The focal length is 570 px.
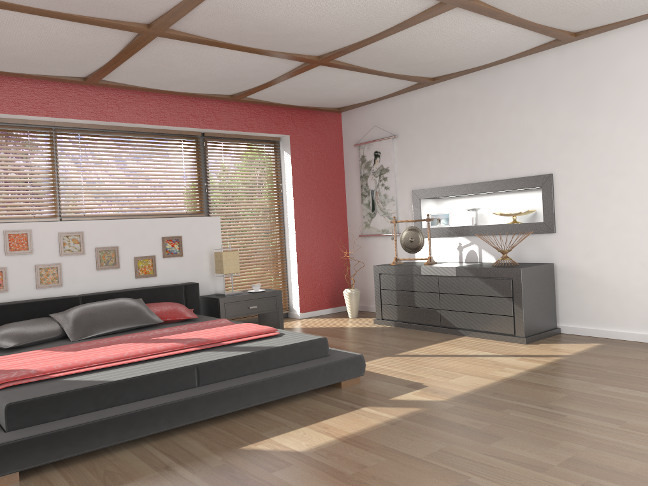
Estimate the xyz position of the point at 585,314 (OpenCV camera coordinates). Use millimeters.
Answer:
(2169, 592, 4692)

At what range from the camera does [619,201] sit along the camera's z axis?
4427mm

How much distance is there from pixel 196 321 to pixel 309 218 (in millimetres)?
2356

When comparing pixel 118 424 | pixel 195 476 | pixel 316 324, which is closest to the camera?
pixel 195 476

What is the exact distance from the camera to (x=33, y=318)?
14.7ft

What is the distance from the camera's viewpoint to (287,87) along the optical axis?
208 inches

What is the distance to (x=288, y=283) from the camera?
6618 millimetres

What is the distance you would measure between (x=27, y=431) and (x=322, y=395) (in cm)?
159

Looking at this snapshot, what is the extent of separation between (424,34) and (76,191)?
3.34 m

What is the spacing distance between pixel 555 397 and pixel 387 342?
1.89 metres

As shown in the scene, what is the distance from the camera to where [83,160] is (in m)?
5.25

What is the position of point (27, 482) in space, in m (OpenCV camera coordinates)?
(-1.26, 1.02, 2.40)

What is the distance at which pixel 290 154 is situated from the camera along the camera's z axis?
6.43 m

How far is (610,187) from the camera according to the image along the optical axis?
4.47 meters

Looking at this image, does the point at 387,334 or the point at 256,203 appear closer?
the point at 387,334

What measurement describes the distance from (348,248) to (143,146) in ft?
8.92

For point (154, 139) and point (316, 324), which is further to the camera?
point (316, 324)

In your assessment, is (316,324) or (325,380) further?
(316,324)

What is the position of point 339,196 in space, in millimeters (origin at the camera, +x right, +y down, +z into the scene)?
(194, -567, 6884)

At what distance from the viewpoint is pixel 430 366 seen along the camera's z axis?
13.0 ft

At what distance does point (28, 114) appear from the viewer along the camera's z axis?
15.6 feet

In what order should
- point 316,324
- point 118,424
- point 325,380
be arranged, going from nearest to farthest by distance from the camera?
point 118,424, point 325,380, point 316,324

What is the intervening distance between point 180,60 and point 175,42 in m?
0.30
